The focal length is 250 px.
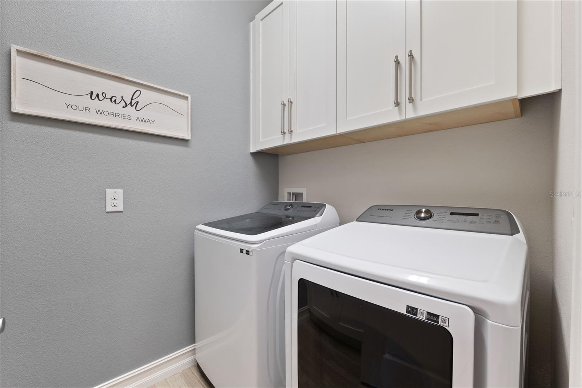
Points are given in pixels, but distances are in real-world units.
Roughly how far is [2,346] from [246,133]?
5.46 feet

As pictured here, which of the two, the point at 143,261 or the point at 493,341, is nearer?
the point at 493,341

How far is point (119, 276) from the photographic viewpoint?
4.44ft

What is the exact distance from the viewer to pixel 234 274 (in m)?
1.19

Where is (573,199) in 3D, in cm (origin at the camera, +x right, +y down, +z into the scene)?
(69, 1, 60)

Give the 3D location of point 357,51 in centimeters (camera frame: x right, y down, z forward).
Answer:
(33, -71, 123)

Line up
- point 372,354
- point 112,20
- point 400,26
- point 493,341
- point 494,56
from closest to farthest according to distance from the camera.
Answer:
1. point 493,341
2. point 372,354
3. point 494,56
4. point 400,26
5. point 112,20

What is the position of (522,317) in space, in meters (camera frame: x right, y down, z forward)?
(0.53, 0.28, 0.56)

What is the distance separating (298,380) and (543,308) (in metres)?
1.03

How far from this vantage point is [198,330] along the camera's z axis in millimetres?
1518

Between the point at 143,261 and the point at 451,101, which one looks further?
the point at 143,261

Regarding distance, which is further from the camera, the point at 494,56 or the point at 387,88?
the point at 387,88

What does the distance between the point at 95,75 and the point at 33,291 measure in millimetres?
1079

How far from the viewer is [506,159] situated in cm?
108

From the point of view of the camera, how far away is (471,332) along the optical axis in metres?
0.52

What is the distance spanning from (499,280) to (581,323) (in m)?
0.14

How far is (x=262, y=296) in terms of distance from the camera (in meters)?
1.10

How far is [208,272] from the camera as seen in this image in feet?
4.55

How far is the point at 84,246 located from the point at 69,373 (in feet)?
2.03

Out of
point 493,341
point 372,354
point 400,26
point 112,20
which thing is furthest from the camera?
point 112,20

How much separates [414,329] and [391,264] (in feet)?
0.53

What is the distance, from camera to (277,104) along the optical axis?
167 cm

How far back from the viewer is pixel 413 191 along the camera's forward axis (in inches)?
53.2
